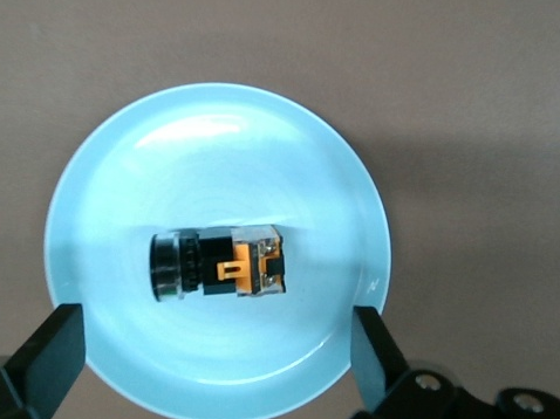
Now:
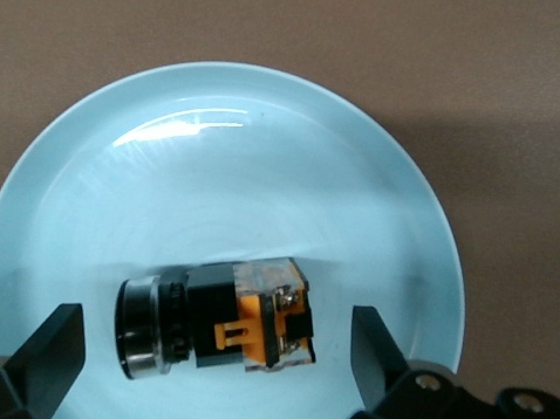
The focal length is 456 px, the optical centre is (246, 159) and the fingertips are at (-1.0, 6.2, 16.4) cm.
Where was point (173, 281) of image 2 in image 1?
[188, 237]
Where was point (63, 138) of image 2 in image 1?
[112, 133]
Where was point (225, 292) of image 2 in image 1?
[225, 242]
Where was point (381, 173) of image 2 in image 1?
[339, 168]
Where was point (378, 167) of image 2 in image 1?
[337, 164]
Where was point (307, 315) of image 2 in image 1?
[281, 259]
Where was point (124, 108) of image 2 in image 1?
[156, 113]
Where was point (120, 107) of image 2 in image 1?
[153, 112]
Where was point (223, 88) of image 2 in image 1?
[228, 102]
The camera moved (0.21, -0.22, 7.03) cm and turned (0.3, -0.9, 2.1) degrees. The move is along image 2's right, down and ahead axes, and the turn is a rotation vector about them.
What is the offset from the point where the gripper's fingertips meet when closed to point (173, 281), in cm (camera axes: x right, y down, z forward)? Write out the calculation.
In image 1: (188, 237)
Lens distortion: small
With the camera's turn undone = (188, 237) rotated by (-0.3, 0.9, -2.1) degrees = (198, 241)
Parallax in y = 241 - 281 = -40 px
Pixels from centre = 241 - 159 = 82 px
Depth = (focal length * move down - pixels from centre * move ahead) / parallax = (456 * (-0.22) - 82 * 7.03) / (-40) = (-100.32 - 576.46) / (-40) = -676.78 / (-40) = 16.9 cm
Right of the camera = (x - centre x) * depth / focal length = (173 - 246) * 16.9 / 456 = -2.7 cm
Down from the camera = (y - centre y) * depth / focal length = (281 - 159) * 16.9 / 456 = 4.5 cm
From the fingertips = (right, down, depth) - fingertips = (-2.7, 4.5, 16.9) - (-1.0, 6.2, 16.4) = (-1.7, -1.7, 0.5) cm
Between the fingers? maybe
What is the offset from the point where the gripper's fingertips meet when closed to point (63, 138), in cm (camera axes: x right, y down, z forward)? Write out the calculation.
In image 1: (112, 133)
Lens distortion: small
With the camera's turn undone = (112, 133) rotated by (-0.3, 0.9, -2.1) degrees = (119, 140)
Parallax in x = 119 - 63 = 56 px
Pixels from centre = 119 - 246 = -127 px
Depth = (focal length * move right - pixels from centre * move ahead) / parallax = (456 * 0.21 - (-127) * 7.03) / 56 = (95.76 - (-892.81)) / 56 = 988.57 / 56 = 17.7 cm
Right of the camera = (x - centre x) * depth / focal length = (63 - 246) * 17.7 / 456 = -7.1 cm
Down from the camera = (y - centre y) * depth / focal length = (138 - 159) * 17.7 / 456 = -0.8 cm
From the fingertips = (right, down, depth) - fingertips = (-7.1, -0.8, 17.7) - (-1.0, 6.2, 16.4) = (-6.1, -7.0, 1.3) cm
Between the fingers? no
